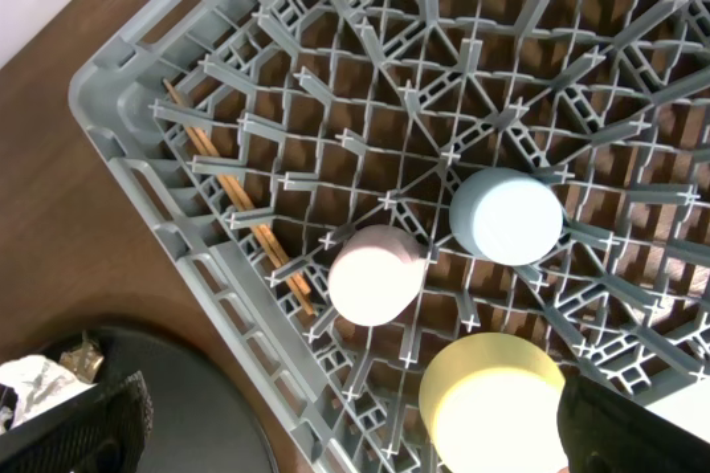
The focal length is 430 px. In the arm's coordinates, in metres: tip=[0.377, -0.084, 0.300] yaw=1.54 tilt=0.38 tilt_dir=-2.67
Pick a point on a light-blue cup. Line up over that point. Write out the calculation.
Light-blue cup: at (506, 212)
Where the gripper would land: (409, 258)
Gap right in the picture ≈ 0.062 m
Gap up in the picture ≈ 0.034 m
Picture right, in the arm's axes = (cos(yaw), sin(yaw)) = (cos(1.54), sin(1.54)) = (0.031, 1.000)
Picture up, in the arm's axes = (-sin(yaw), cos(yaw)) = (-1.000, 0.031)
Move = gap right * picture right + gap up * picture up = 0.062 * (0.031, 1.000) + 0.034 * (-1.000, 0.031) = (-0.032, 0.063) m
Goal = tip + move = (0.377, -0.084) + (-0.032, 0.063) = (0.345, -0.021) m
Distance to move = sqrt((-0.032)^2 + 0.063^2) = 0.071 m
Lined up before moving (within 0.02 m)? 0.071 >= 0.02, so no
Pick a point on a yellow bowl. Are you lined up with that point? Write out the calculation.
Yellow bowl: at (492, 384)
Where the gripper would land: (409, 258)
Gap right in the picture ≈ 0.061 m
Gap up in the picture ≈ -0.090 m
Picture right, in the arm's axes = (cos(yaw), sin(yaw)) = (cos(1.54), sin(1.54)) = (0.031, 1.000)
Picture up, in the arm's axes = (-sin(yaw), cos(yaw)) = (-1.000, 0.031)
Move = gap right * picture right + gap up * picture up = 0.061 * (0.031, 1.000) + (-0.090) * (-1.000, 0.031) = (0.092, 0.058) m
Goal = tip + move = (0.377, -0.084) + (0.092, 0.058) = (0.469, -0.026) m
Distance to move = sqrt(0.092^2 + 0.058^2) = 0.109 m
Lined up (within 0.02 m)? 0.109 >= 0.02, so no
